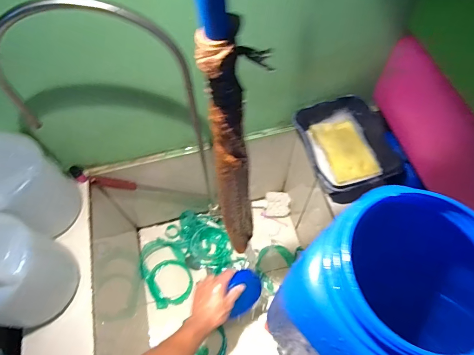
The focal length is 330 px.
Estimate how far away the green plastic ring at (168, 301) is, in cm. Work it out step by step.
Edges: (160, 262), (180, 304)
Real size ≈ 13.6 cm
Apparent size = √((180 - 160)² + (304 - 262)²) = 47 px
Depth = focal length × real size / apparent size = 330 × 13.6 / 47 = 95.5 cm
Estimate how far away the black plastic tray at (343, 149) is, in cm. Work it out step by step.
Edges: (317, 103), (358, 198)
Real size ≈ 21.7 cm
Apparent size = √((358 - 317)² + (198 - 103)²) = 103 px
Depth = focal length × real size / apparent size = 330 × 21.7 / 103 = 69.5 cm
